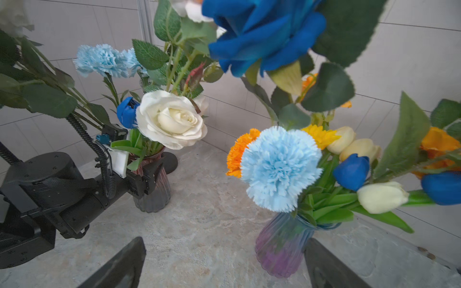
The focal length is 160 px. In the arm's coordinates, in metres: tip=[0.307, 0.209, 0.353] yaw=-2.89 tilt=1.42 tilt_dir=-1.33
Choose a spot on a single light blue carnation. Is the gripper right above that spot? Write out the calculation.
Single light blue carnation: at (279, 167)
Going straight down, the gripper lands: below the picture
Gap right in the picture ~ 0.042 m
Gap up in the picture ~ 0.051 m
Picture right, in the arm's axes = (cos(yaw), sin(yaw)) = (cos(-2.89), sin(-2.89)) = (-0.969, -0.249)
Picture up, in the arm's axes = (-sin(yaw), cos(yaw)) = (0.249, -0.969)
Move = gap right * picture right + gap up * picture up = 0.042 * (-0.969, -0.249) + 0.051 * (0.249, -0.969) = (-0.028, -0.060) m
Goal = tip + move = (0.307, 0.209) + (-0.028, -0.060) = (0.279, 0.149) m
Length of the move = sqrt((-0.028)**2 + (-0.060)**2) = 0.066 m
Lined up (within 0.02 m)? 0.066 >= 0.02, so no
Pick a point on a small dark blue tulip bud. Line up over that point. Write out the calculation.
Small dark blue tulip bud: at (127, 112)
Going straight down, the gripper lands: below the picture
Gap right in the picture ~ -0.130 m
Gap up in the picture ~ 0.152 m
Picture right, in the arm's axes = (cos(yaw), sin(yaw)) = (cos(-2.89), sin(-2.89)) = (-0.969, -0.249)
Picture up, in the arm's axes = (-sin(yaw), cos(yaw)) = (0.249, -0.969)
Move = gap right * picture right + gap up * picture up = -0.130 * (-0.969, -0.249) + 0.152 * (0.249, -0.969) = (0.164, -0.115) m
Goal = tip + move = (0.307, 0.209) + (0.164, -0.115) = (0.471, 0.094) m
Length of the move = sqrt(0.164**2 + (-0.115)**2) = 0.200 m
Already lined up (within 0.02 m)? 0.200 >= 0.02, so no
